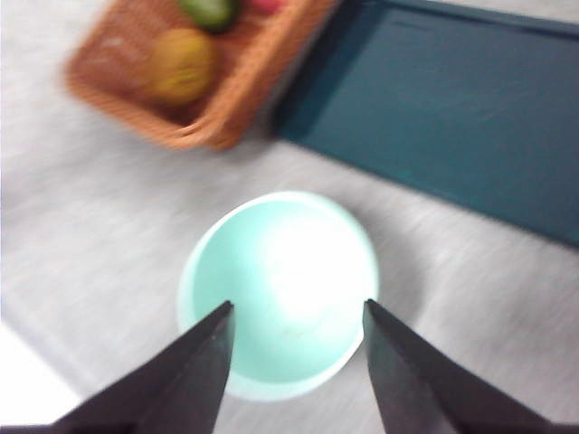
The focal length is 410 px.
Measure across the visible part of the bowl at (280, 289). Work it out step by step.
Real size ≈ 11.6 cm
Edge pixels: (224, 217), (339, 369)
Size in the image = sqrt((339 - 224)^2 + (369 - 217)^2) = 191 px
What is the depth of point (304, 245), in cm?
29.7
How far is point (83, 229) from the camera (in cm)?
37.5
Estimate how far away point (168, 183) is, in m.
0.365
